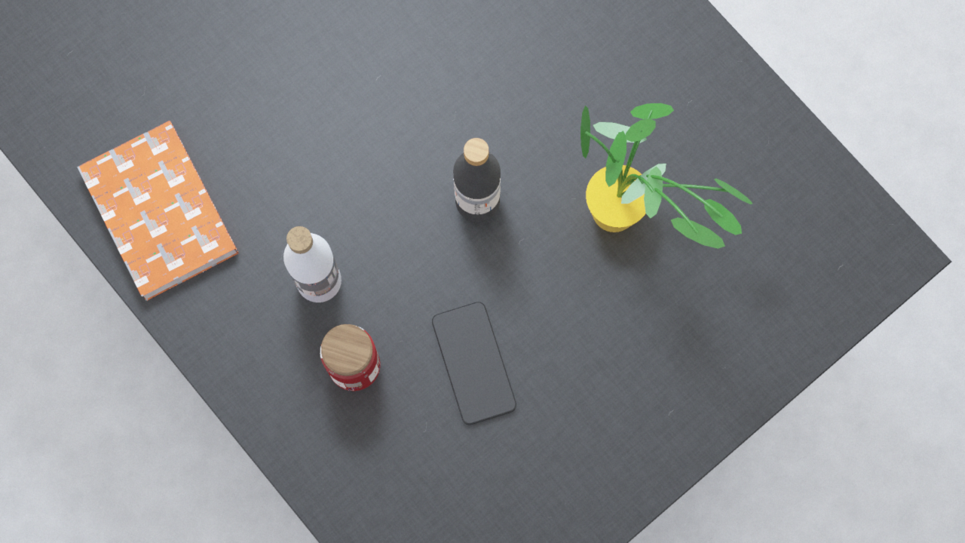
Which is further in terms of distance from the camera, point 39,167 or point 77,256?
point 77,256

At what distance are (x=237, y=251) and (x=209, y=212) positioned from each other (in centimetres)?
6.3

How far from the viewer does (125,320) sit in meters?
2.941

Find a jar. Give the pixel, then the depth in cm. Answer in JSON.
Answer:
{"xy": [350, 357], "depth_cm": 202.0}

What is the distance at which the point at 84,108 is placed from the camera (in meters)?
2.224

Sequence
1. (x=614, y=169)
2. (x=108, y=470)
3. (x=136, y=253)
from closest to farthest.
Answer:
(x=614, y=169) < (x=136, y=253) < (x=108, y=470)

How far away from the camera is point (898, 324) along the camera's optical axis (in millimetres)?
2934

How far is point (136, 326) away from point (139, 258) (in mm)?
818

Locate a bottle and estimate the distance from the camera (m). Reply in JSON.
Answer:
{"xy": [476, 182], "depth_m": 2.029}

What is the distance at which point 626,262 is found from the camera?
2173 millimetres

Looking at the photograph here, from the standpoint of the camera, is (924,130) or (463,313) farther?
(924,130)

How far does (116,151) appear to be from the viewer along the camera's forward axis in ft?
7.153

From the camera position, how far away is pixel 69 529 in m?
2.858

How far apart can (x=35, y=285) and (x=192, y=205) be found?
907mm

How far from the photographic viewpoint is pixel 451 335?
7.033ft

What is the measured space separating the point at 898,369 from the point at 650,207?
116.3 centimetres

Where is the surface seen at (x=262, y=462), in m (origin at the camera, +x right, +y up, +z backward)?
(-0.285, -0.248, -2.116)

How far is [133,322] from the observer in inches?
115.75

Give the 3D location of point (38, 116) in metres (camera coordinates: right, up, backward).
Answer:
(-0.605, 0.211, -2.222)
